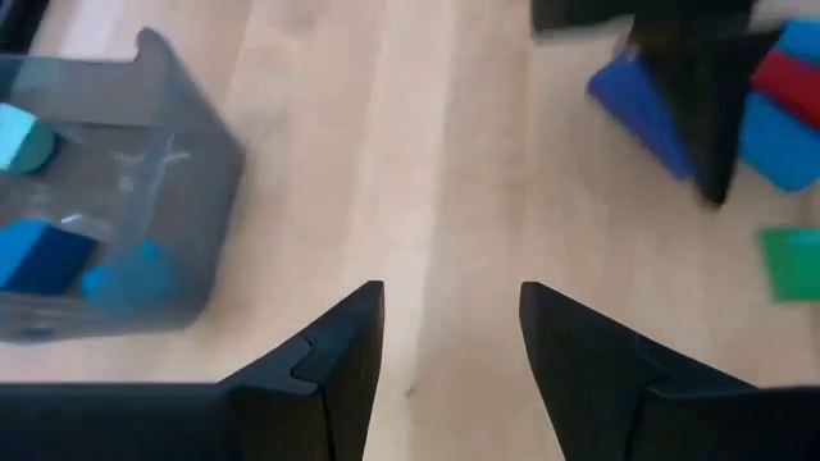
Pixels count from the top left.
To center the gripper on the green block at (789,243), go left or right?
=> Right, that's it.
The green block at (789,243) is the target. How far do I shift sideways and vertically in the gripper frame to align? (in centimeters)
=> Move 18.0 cm to the right and 2.0 cm down.
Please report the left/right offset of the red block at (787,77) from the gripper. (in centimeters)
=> 18.5 cm to the right, more or less.
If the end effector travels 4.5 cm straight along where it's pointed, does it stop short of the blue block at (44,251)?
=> yes
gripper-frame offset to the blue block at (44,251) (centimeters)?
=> The fingertips will meet the blue block at (44,251) after a gripper-frame move of 21.3 cm to the left, 3.0 cm down and 11.1 cm forward.
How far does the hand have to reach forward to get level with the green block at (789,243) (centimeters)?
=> Still 9.8 cm.
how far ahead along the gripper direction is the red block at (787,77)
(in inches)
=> Approx. 5.3 in.
